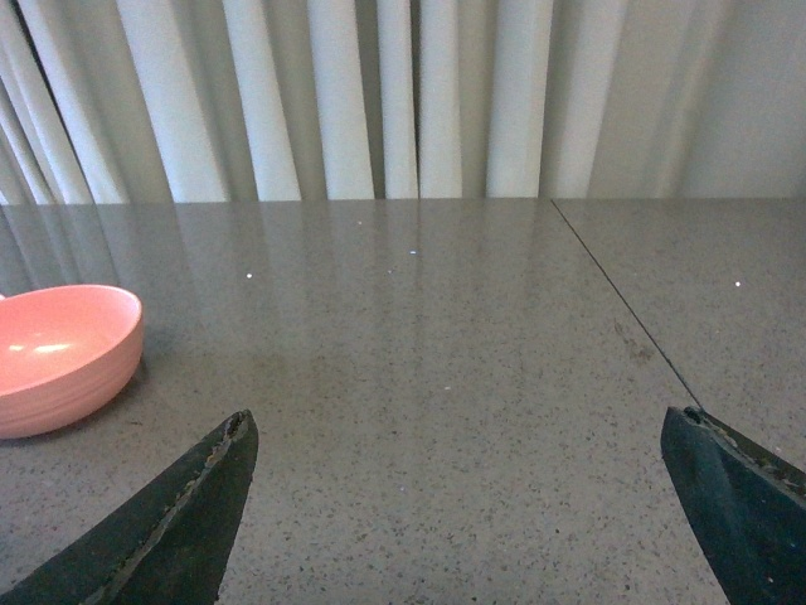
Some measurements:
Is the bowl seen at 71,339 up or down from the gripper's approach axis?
down
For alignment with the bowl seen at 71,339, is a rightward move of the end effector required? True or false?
false
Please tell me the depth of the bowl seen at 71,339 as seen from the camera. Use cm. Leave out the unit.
38.4
